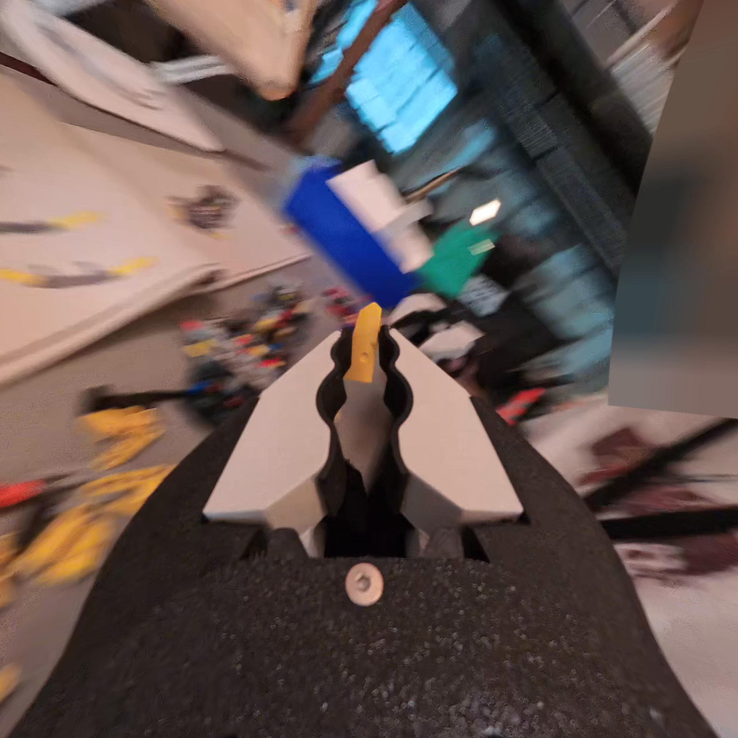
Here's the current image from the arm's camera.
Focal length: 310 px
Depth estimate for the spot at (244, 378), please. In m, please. roughly 0.223 meters
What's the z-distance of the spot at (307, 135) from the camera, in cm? roughly 393.7 centimeters
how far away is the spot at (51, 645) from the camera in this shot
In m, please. roughly 0.114 meters
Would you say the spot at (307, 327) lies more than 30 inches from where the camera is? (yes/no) no
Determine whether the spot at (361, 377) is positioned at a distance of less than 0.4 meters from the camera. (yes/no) yes
